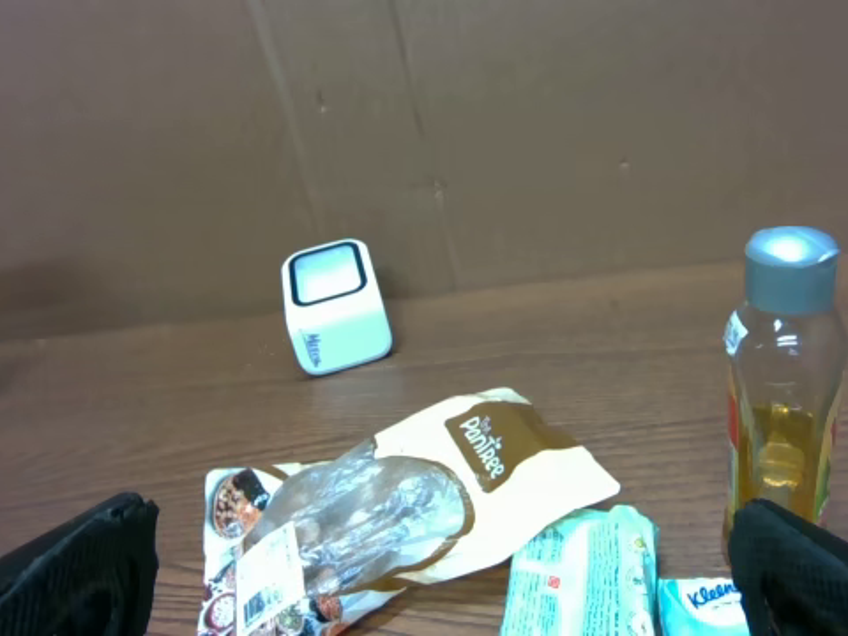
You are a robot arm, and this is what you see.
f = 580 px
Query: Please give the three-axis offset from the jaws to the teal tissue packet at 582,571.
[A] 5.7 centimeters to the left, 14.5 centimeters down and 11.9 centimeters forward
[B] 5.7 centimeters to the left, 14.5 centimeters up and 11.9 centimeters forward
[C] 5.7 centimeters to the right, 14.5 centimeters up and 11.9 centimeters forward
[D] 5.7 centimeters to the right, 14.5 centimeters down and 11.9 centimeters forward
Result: D
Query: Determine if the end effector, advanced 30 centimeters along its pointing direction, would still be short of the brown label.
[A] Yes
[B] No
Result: B
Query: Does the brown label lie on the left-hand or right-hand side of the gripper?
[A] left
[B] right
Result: B
